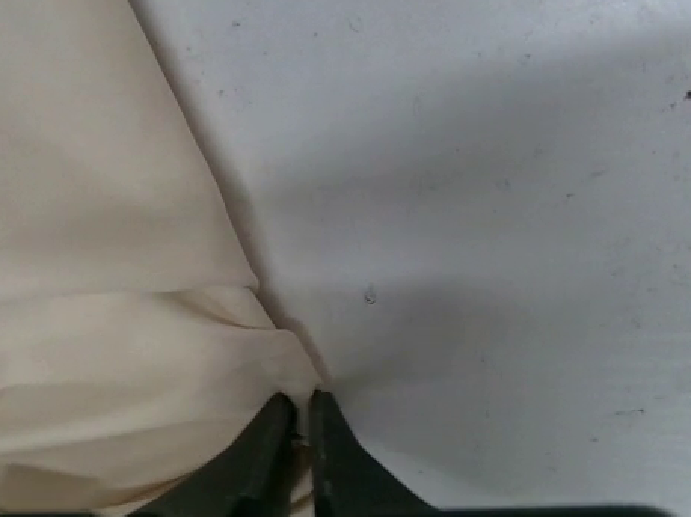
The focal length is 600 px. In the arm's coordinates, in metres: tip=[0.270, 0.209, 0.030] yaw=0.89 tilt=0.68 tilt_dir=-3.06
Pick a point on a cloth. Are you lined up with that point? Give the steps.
Cloth: pixel (58, 339)
Where the gripper would land if lowered straight down: (303, 405)
Offset right in the image: about -0.068 m
Offset up in the image: about 0.011 m
Image right, in the arm's axes = (cos(yaw), sin(yaw)) = (cos(0.89), sin(0.89)) = (0.629, 0.777)
Image up, in the arm's axes = (-sin(yaw), cos(yaw)) = (-0.777, 0.629)
Move = offset right * image right + offset up * image up = -0.068 * (0.629, 0.777) + 0.011 * (-0.777, 0.629) = (-0.051, -0.046) m
Target = tip + move = (0.270, 0.209) + (-0.051, -0.046) = (0.219, 0.163) m
Length of the move = sqrt((-0.051)^2 + (-0.046)^2) = 0.069 m
Lined up (within 0.02 m)? 0.069 >= 0.02, so no
